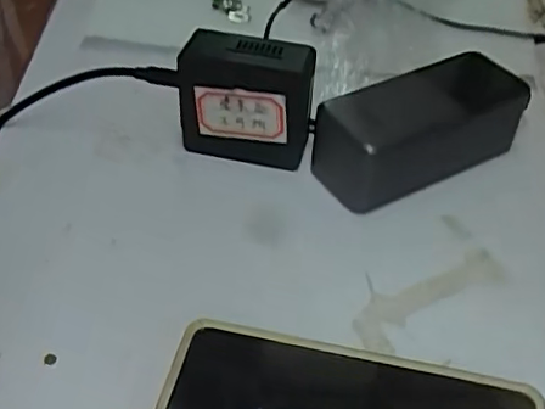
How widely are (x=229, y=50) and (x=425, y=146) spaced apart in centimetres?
12.8

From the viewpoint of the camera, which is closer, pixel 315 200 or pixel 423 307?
pixel 423 307

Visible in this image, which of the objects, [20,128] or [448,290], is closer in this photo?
[448,290]

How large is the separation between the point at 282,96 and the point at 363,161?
0.194 feet

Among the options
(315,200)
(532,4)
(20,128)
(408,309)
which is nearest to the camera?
(408,309)

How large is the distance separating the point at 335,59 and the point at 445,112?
144 millimetres

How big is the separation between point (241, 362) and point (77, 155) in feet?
0.697

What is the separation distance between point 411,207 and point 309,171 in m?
0.067

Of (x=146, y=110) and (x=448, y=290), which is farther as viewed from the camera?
(x=146, y=110)

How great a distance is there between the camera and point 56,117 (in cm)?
45.8

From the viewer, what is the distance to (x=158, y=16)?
0.712m

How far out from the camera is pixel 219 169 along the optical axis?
44.4 cm

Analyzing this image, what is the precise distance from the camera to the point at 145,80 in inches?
17.02

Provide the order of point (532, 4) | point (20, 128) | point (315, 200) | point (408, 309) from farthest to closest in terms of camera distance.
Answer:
point (532, 4) → point (20, 128) → point (315, 200) → point (408, 309)

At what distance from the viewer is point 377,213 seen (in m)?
0.415

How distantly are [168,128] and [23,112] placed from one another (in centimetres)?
10.2

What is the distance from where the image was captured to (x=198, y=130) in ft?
1.429

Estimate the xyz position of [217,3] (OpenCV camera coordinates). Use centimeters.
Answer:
(-4.6, -16.6, 57.0)

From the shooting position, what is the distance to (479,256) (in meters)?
0.398

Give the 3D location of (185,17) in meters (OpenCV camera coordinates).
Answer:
(-0.082, -0.177, 0.656)

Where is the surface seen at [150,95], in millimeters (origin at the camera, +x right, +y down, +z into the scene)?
(-77, -69, 435)

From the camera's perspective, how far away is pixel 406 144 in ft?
1.271

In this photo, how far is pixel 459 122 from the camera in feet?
1.278
